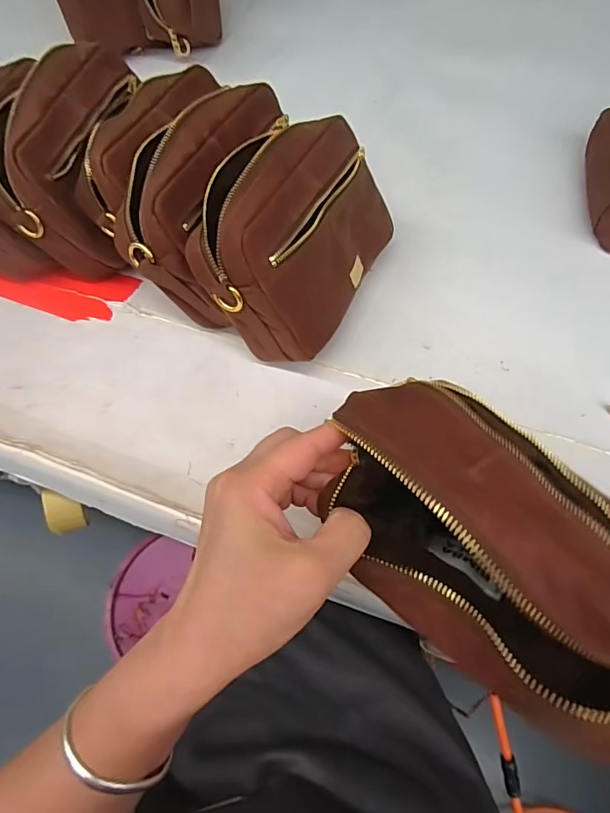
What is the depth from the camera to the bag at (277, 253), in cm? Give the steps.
Edges: (195, 278), (363, 150)
Physical size parallel to the image plane: about 17.1 cm
Size in pixels = sqrt((363 - 195)^2 + (278 - 150)^2) = 211 px
Focal length: about 460 px
Depth = focal length * physical size / size in pixels = 460 * 17.1 / 211 = 37.3 cm
